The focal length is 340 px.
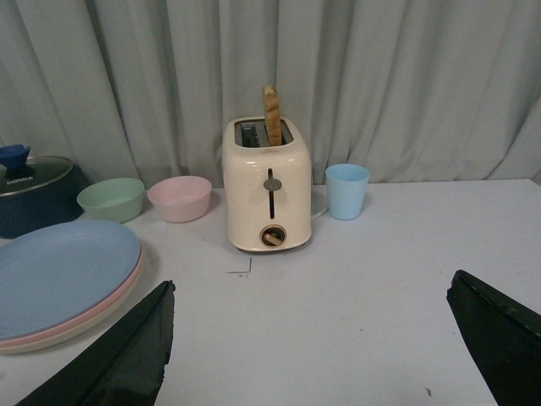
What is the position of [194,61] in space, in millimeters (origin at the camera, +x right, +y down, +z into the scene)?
(-126, -241, 554)

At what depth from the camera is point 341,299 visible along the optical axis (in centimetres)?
44.7

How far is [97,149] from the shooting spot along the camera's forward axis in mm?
660

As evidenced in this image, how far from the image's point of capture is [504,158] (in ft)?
2.274

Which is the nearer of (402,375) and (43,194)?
(402,375)

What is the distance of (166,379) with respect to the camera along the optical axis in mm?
354

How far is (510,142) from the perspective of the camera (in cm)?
67.0

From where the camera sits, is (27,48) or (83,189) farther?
(83,189)

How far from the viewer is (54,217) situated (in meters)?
0.597

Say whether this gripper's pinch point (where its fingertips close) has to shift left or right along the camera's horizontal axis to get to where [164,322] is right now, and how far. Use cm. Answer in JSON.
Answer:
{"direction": "left", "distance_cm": 3.7}

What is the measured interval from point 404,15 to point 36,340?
26.75 inches

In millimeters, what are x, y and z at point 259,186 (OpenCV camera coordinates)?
(-16, -28, 463)

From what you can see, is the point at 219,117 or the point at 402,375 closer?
the point at 402,375

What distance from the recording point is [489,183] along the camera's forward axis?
28.24 inches

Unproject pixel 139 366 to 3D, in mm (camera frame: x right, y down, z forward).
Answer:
(-31, 37, 78)

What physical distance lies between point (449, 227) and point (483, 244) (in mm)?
62

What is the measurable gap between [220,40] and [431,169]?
0.494m

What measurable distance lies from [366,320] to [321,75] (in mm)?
412

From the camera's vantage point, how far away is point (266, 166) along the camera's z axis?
0.455m

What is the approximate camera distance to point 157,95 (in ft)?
1.922

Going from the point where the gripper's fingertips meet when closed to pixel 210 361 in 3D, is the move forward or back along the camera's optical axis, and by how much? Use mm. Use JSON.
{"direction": "forward", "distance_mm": 269}

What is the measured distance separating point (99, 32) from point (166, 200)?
1.017 ft

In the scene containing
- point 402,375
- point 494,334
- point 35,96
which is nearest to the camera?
point 494,334

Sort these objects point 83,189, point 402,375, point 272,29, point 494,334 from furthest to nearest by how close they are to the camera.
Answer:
1. point 83,189
2. point 272,29
3. point 402,375
4. point 494,334

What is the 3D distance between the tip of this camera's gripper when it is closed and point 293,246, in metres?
0.421

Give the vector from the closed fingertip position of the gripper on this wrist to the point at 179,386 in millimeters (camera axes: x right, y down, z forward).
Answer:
(-103, 164, 247)

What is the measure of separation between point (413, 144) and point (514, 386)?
2.153 feet
